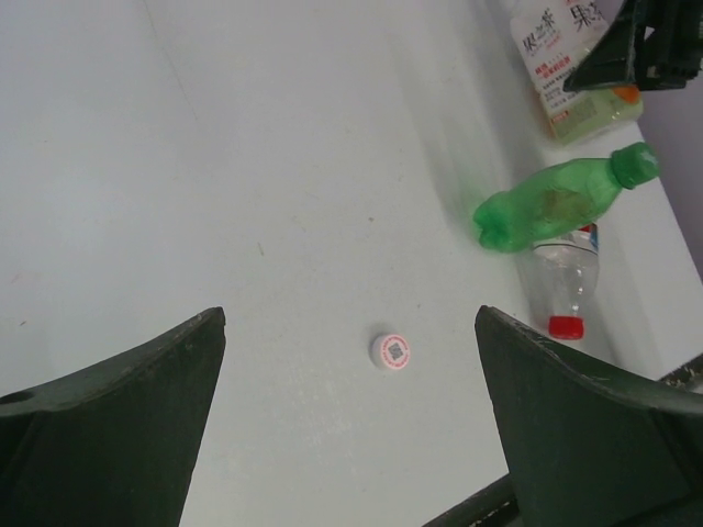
Operator: Would a leftward swipe starting at the green cap located at x=633, y=164, as seen by the camera, head toward the white cap located at x=389, y=350?
Robot: yes
Operator: Would placing the green cap located at x=633, y=164 require less free space than placing the green bottle located at x=569, y=194?
Robot: yes
Operator: If this picture were projected onto a screen, which side would the green cap located at x=633, y=164 be on for the audience in front: left or right?
Robot: right
Operator: If a camera's view just spans the green cap located at x=633, y=164, would the green bottle located at x=569, y=194 at that same distance fit inside it too?
Robot: no
Operator: Suppose the photo is turned upside down. Does the green cap located at x=633, y=164 end up nearer the bottom than the white cap located at x=389, y=350?
Robot: yes
Operator: Counting items across the picture from one side, which side, left or right, should you count from for the green bottle located at x=569, y=194 to be counted after the white cap located at x=389, y=350?
Robot: left
